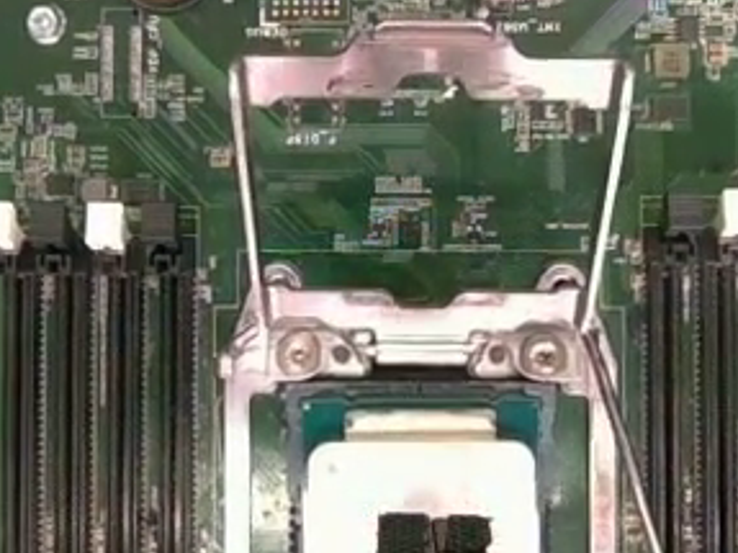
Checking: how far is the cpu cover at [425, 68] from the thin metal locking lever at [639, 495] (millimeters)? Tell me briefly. roughly 92 mm
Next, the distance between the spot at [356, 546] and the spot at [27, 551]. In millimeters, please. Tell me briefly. Just about 65 mm.
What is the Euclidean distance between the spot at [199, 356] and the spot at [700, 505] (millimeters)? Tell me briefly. roughly 101 mm
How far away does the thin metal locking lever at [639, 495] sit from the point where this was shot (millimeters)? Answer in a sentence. The depth is 200 mm.
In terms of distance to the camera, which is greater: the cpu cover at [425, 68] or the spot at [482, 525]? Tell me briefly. the cpu cover at [425, 68]
